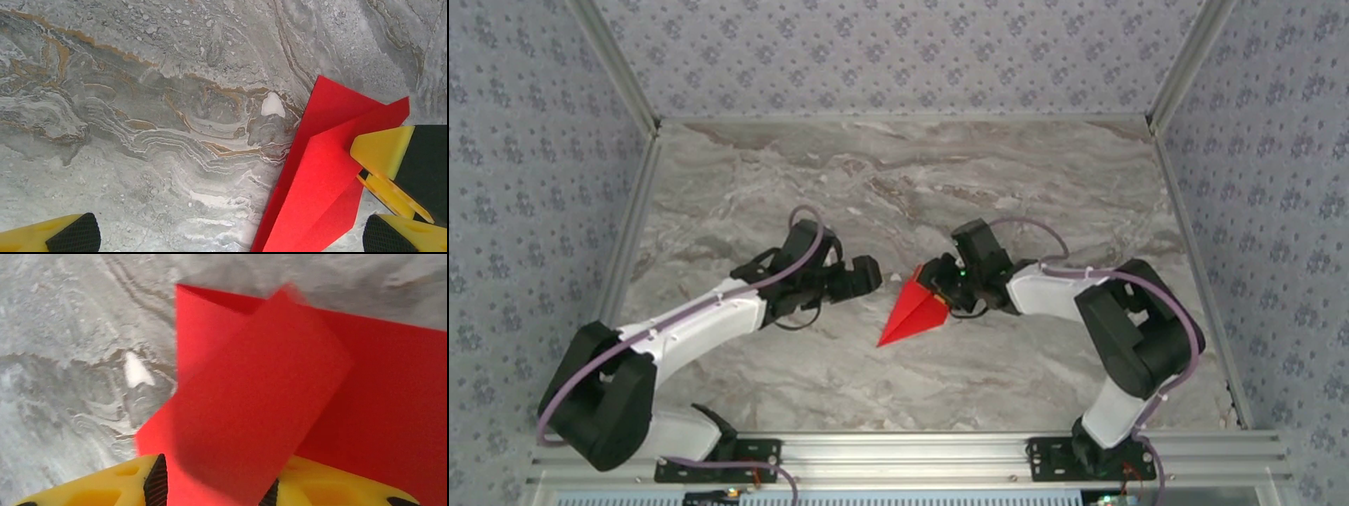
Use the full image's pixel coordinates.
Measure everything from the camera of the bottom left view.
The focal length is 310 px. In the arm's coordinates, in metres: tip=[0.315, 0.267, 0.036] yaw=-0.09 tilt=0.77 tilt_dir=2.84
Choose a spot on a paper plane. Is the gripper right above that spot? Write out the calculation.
Paper plane: pixel (398, 397)
Spot straight below the gripper: (210, 467)
Gap right in the image ≈ 0.041 m
Gap up in the image ≈ 0.029 m
Image right, in the arm's axes = (cos(yaw), sin(yaw)) = (cos(-0.09), sin(-0.09)) = (0.996, -0.090)
Image up, in the arm's axes = (-sin(yaw), cos(yaw)) = (0.090, 0.996)
Move = gap right * image right + gap up * image up = 0.041 * (0.996, -0.090) + 0.029 * (0.090, 0.996) = (0.043, 0.025) m
Goal = tip + move = (0.315, 0.267) + (0.043, 0.025) = (0.358, 0.292) m
Distance to move = sqrt(0.043^2 + 0.025^2) = 0.050 m
Lined up (within 0.02 m)? 0.050 >= 0.02, so no
